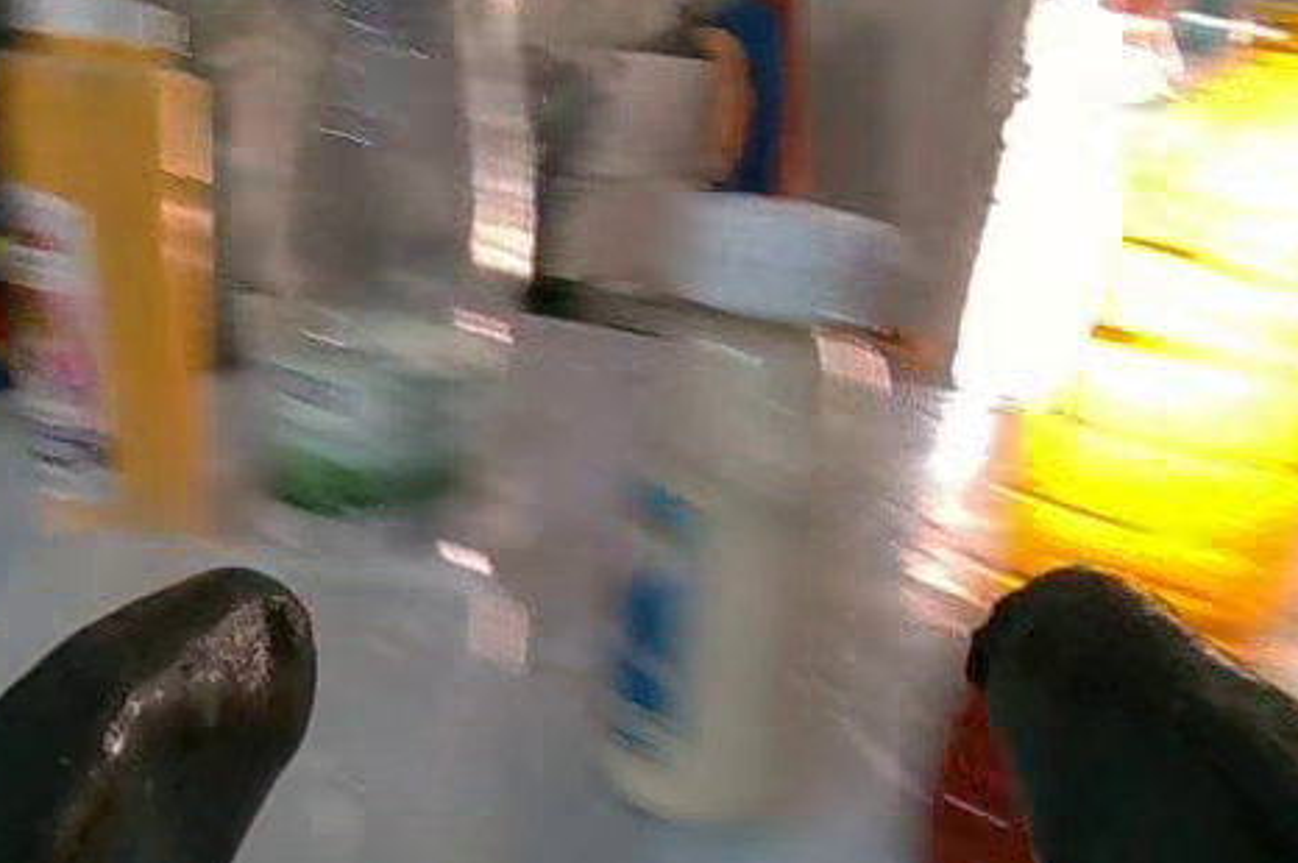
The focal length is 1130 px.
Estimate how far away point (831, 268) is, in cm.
23.8
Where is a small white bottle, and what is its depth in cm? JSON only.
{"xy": [761, 274], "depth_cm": 24.2}
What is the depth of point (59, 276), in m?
0.353
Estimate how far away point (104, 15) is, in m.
0.336
